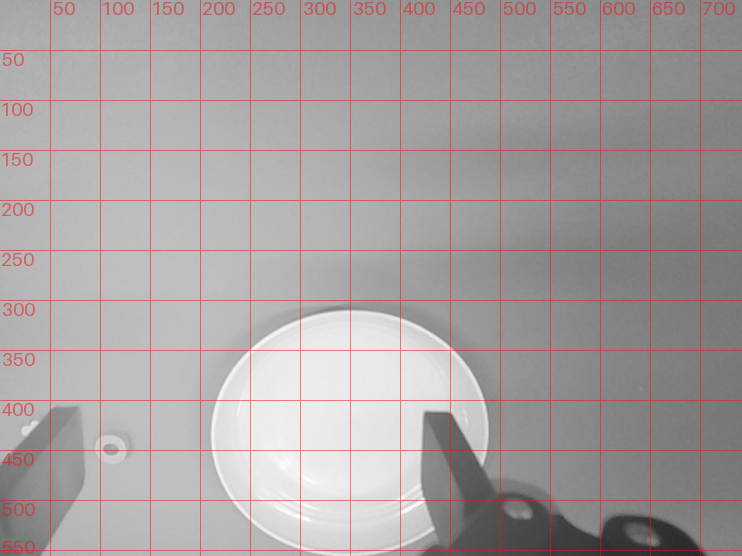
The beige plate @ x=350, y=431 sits 11 inches from the gripper's fingertips.
